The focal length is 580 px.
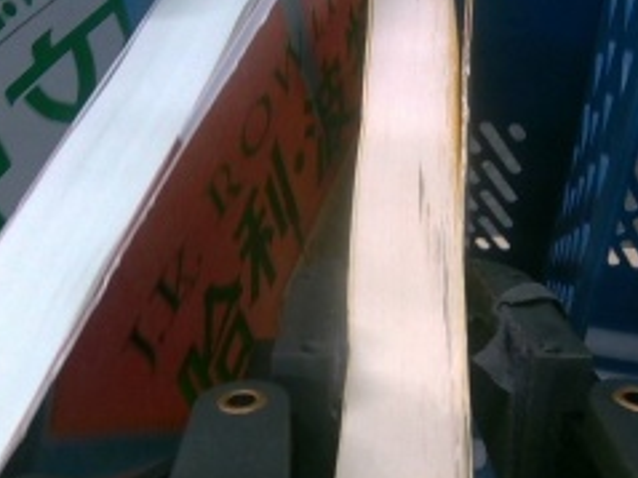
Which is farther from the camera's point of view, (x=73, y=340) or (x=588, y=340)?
(x=588, y=340)

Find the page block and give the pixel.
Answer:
(401, 279)

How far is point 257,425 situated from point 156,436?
0.014m

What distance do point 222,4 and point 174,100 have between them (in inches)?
0.89

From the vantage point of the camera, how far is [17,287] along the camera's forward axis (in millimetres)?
72

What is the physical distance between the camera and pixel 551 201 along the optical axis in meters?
0.241

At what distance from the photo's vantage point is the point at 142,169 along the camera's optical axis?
0.264ft

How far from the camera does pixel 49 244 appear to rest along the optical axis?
75mm

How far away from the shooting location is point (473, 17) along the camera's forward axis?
0.181 m

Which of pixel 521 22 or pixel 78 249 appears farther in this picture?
pixel 521 22

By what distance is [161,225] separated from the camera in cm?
8.1

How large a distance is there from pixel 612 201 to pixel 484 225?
0.167 m

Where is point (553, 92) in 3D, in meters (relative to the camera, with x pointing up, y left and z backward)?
(0.050, -0.080, -0.195)

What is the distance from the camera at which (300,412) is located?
7.3 centimetres

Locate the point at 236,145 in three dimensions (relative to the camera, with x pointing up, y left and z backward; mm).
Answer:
(15, 13, -96)

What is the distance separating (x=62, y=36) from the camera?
0.149m

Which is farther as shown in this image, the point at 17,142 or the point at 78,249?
the point at 17,142

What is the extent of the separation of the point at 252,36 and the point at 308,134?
1.8 cm
